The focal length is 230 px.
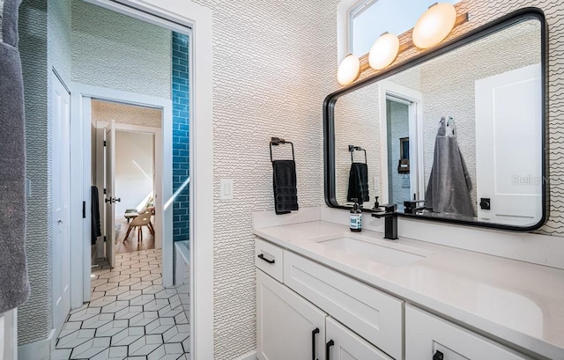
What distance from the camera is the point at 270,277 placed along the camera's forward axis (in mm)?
1286

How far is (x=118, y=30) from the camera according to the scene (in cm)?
256

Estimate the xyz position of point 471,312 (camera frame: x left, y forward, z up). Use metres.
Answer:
(-0.43, 0.52, -0.30)

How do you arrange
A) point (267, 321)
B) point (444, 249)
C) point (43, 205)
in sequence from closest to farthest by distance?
point (444, 249), point (267, 321), point (43, 205)

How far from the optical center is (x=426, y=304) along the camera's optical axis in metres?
0.60

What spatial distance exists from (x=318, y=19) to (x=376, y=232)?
164 cm

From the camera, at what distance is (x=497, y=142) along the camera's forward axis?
0.93 m

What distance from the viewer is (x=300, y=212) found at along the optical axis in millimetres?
1675

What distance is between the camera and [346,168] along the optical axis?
1.64 m

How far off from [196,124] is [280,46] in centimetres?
84

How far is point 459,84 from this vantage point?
41.4 inches

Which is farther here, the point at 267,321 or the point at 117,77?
the point at 117,77

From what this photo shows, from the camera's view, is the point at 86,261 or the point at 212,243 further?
the point at 86,261

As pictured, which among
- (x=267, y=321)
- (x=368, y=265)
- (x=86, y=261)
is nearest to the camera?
(x=368, y=265)

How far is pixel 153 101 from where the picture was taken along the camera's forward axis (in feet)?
8.59

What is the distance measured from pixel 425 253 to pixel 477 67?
83 centimetres

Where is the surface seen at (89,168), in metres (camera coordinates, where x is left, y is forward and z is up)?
(2.02, 2.42, 0.12)

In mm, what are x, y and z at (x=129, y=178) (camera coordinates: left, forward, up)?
(4423, 6684, 51)

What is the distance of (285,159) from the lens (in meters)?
1.61

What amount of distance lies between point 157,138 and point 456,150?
164 inches

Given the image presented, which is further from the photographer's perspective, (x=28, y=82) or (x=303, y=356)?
(x=28, y=82)

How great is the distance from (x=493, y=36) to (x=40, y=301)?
2.90 meters

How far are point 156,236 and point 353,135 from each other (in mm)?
4036
